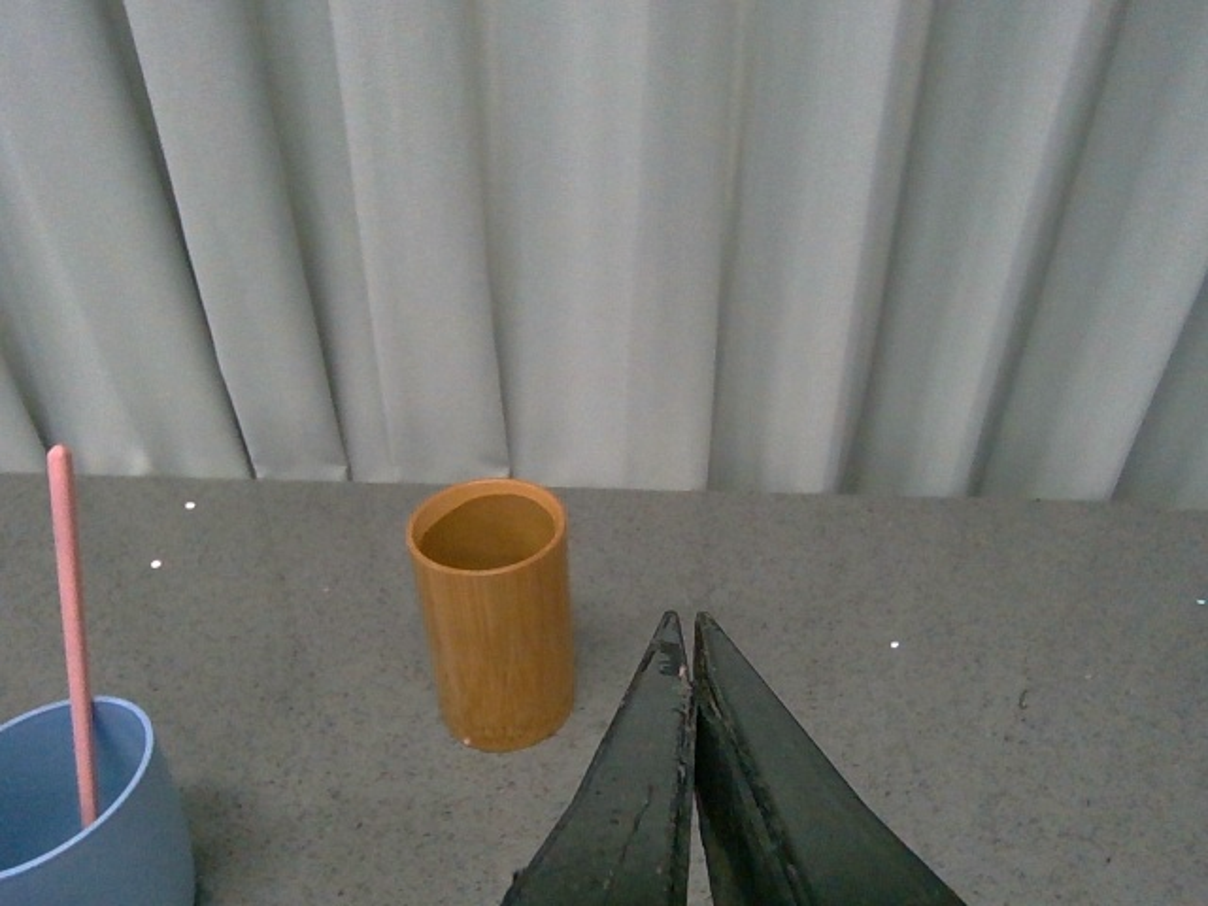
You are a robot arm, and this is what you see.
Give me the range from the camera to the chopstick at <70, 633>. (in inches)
It's 10.6 inches away.
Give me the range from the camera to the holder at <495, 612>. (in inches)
It's 14.2 inches away.
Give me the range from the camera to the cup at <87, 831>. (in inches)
It's 10.1 inches away.
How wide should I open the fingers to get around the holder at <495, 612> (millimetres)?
About 75 millimetres across.
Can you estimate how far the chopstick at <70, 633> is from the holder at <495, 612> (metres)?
Roughly 0.168 metres in a straight line.
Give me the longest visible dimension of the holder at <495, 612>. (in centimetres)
15.0 centimetres.
